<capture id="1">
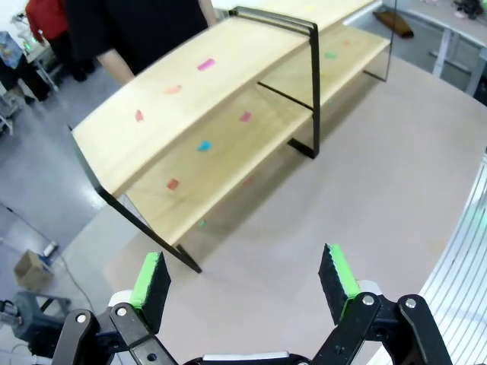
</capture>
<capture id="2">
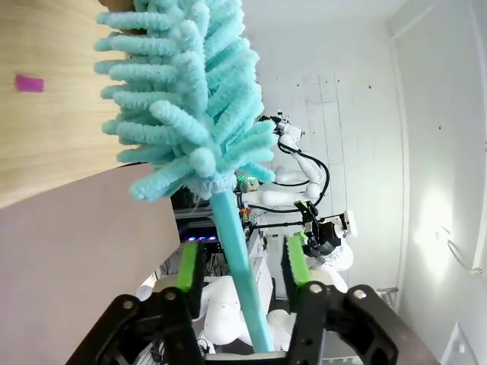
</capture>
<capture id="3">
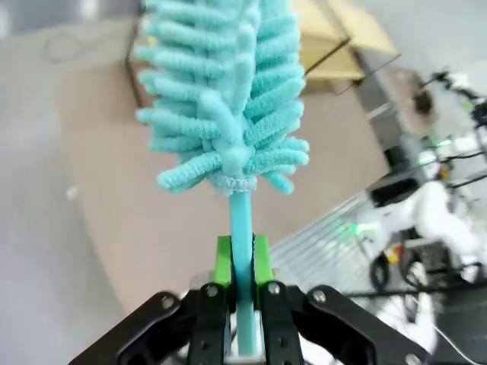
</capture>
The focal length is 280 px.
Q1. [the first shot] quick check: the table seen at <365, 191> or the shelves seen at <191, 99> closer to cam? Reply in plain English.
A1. Between the table seen at <365, 191> and the shelves seen at <191, 99>, the one that comes first in depth is the shelves.

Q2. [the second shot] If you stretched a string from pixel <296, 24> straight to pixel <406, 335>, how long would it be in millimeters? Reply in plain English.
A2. The distance separating pixel <296, 24> and pixel <406, 335> is roughly 3566 mm.

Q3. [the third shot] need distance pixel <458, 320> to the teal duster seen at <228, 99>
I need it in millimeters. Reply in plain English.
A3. Measured point to point, pixel <458, 320> and the teal duster seen at <228, 99> are 3924 mm apart.

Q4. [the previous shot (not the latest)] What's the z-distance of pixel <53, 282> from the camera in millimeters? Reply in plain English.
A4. Pixel <53, 282> has a depth from the camera of 470 mm.

